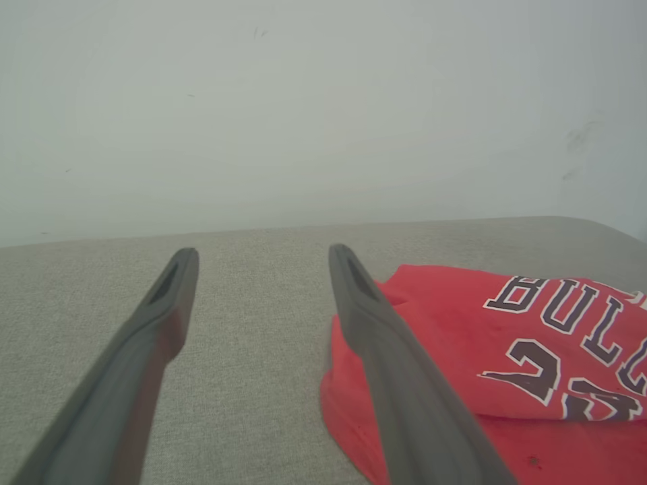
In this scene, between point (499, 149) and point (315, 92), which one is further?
point (499, 149)

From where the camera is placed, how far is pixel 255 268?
0.366 meters

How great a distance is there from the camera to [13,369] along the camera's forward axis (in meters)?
0.217

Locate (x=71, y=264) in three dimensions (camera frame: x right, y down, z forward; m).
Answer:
(-0.283, 0.025, 0.339)

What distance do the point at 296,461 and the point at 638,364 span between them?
0.280 meters

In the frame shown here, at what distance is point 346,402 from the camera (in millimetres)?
215

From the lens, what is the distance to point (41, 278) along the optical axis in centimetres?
31.1

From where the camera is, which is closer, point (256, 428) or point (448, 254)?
point (256, 428)

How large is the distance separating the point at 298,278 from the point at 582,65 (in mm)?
751

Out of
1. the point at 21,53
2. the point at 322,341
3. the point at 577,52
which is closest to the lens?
the point at 322,341

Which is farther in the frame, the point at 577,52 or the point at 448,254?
the point at 577,52

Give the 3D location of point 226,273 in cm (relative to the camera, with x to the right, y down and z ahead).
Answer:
(-10.4, 3.4, 35.0)

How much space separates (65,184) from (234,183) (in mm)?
275

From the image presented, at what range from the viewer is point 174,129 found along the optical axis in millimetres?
499

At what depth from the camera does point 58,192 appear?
486mm

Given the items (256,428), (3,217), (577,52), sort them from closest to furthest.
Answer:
(256,428)
(3,217)
(577,52)

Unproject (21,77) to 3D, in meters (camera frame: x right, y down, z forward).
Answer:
(-0.422, -0.234, 0.397)

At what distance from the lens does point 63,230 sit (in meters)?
0.516

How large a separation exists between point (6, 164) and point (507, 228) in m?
0.783

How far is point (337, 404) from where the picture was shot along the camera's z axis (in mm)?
218

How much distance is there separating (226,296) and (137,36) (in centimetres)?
39.8

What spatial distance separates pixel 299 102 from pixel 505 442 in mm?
504

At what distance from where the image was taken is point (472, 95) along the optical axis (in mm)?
643
